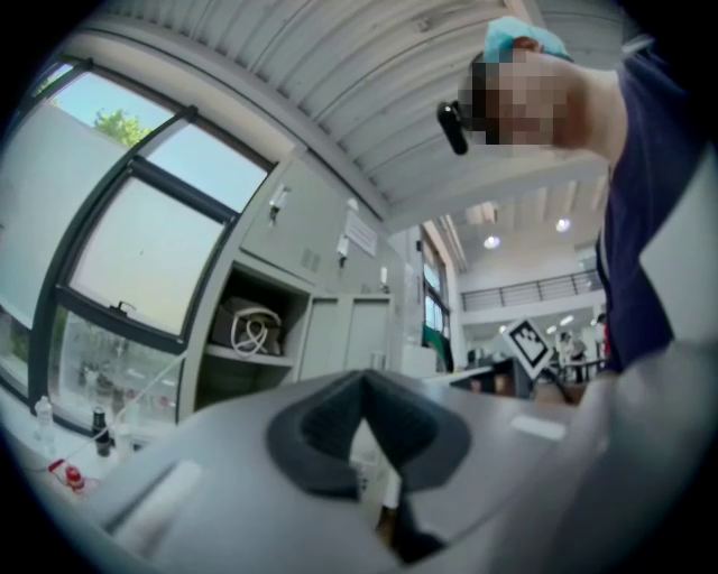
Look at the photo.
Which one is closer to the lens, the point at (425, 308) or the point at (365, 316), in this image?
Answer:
the point at (365, 316)
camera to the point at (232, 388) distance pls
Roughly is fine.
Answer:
0.6 meters
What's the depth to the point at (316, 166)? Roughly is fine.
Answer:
1.2 meters
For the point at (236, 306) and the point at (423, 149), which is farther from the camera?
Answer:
the point at (423, 149)
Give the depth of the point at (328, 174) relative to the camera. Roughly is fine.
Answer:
1.3 meters
